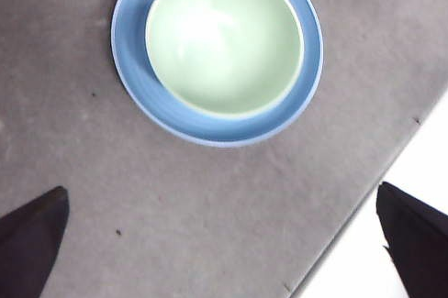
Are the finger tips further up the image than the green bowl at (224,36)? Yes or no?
no

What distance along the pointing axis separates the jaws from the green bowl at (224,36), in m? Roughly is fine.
0.29 m

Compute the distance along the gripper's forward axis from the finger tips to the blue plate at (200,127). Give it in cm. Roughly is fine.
24 cm

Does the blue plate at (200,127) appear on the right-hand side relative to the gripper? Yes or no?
no

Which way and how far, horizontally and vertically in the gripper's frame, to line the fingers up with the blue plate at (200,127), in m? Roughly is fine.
0.02 m left, 0.09 m down

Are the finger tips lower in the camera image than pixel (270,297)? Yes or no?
no

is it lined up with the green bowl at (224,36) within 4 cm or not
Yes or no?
yes

